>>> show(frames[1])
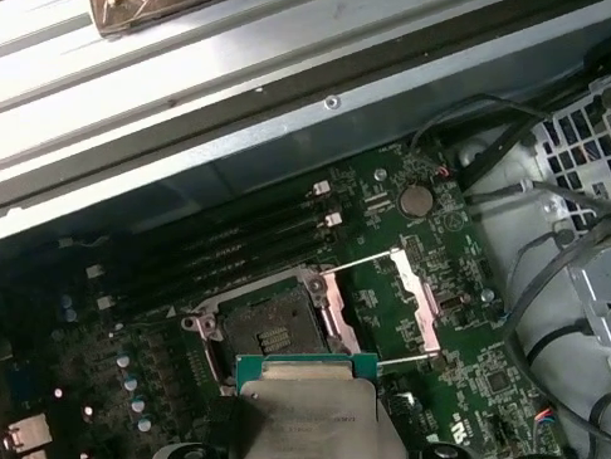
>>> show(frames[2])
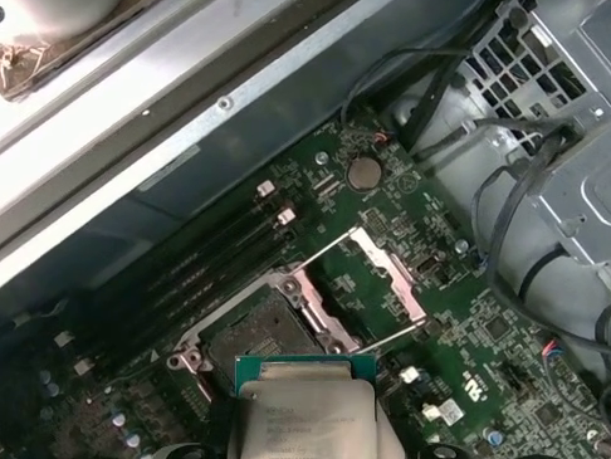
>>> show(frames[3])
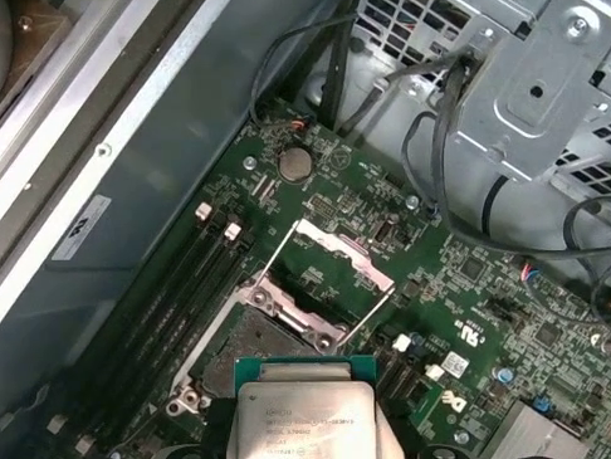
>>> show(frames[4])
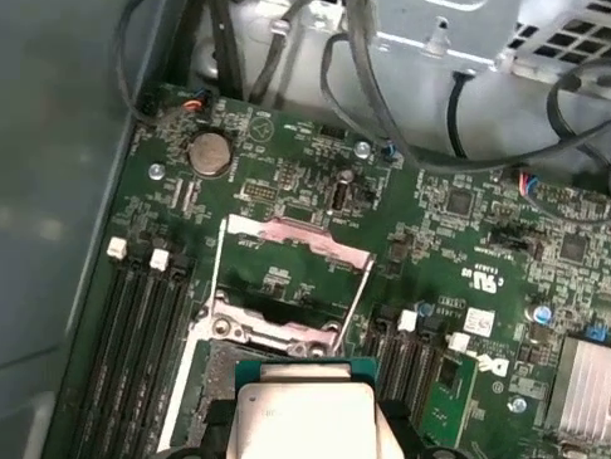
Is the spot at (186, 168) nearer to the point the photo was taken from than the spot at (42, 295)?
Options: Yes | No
No
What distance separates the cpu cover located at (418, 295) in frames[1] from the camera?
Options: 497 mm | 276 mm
276 mm
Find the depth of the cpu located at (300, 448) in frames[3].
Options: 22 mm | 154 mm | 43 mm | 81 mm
154 mm
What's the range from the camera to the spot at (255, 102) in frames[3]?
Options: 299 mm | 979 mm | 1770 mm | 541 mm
299 mm
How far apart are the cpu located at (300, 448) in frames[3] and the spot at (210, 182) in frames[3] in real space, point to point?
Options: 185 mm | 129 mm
185 mm
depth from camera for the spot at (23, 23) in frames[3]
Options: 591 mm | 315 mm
315 mm
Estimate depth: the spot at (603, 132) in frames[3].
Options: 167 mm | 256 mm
256 mm
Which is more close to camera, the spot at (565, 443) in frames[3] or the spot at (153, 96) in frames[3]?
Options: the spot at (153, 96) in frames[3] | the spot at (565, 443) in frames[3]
the spot at (153, 96) in frames[3]
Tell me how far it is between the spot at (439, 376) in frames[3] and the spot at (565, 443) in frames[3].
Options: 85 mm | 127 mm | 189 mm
85 mm
